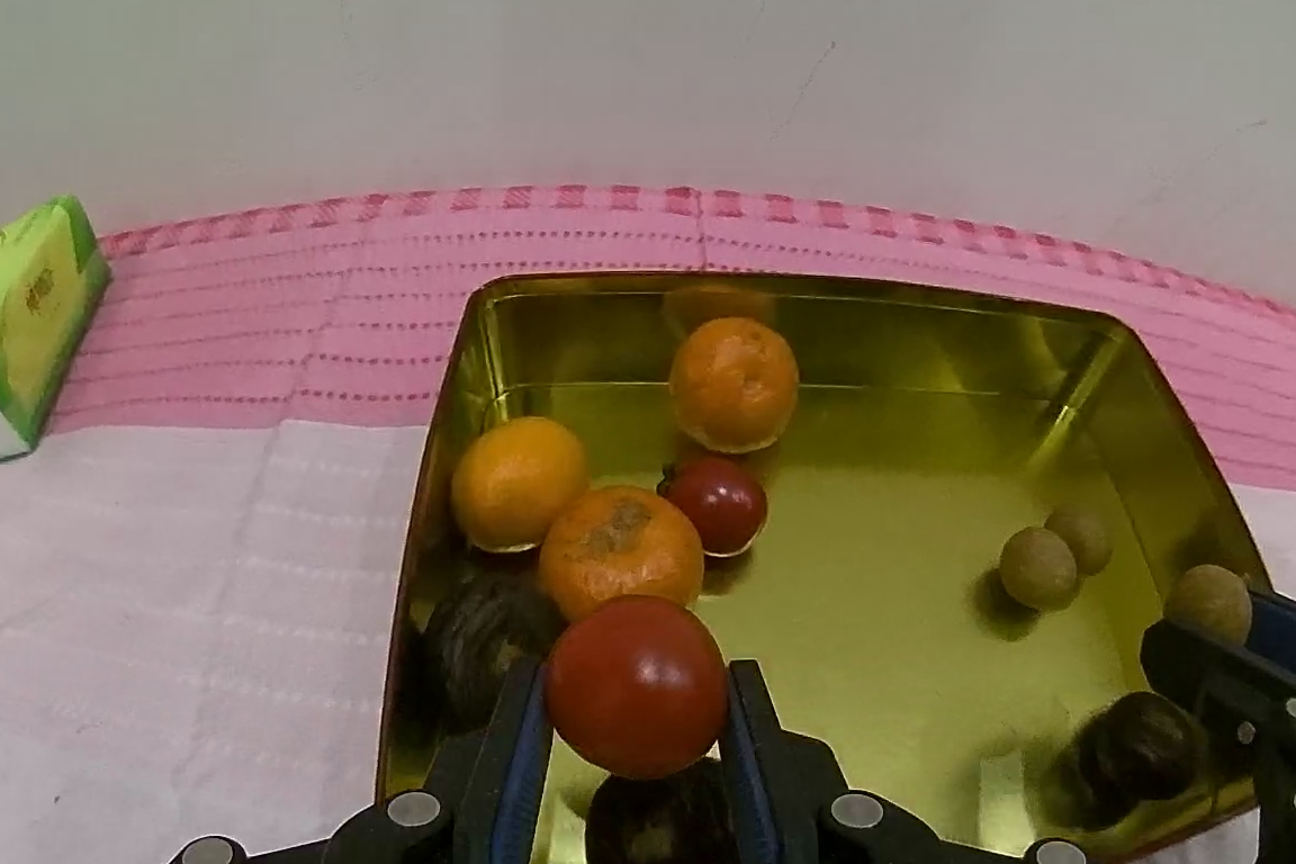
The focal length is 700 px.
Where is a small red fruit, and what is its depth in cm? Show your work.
Location: (718, 494)
Endpoints: (688, 460), (750, 542)
Size in pixels = sqrt((750 - 688)^2 + (542 - 460)^2) = 103 px
True size: about 2.8 cm
Distance from the camera = focal length * true size / size in pixels = 700 * 2.8 / 103 = 19.0 cm
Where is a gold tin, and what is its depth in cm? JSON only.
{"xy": [950, 419], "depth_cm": 23.7}
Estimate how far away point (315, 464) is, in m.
0.220
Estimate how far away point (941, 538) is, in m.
0.208
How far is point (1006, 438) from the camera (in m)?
0.233
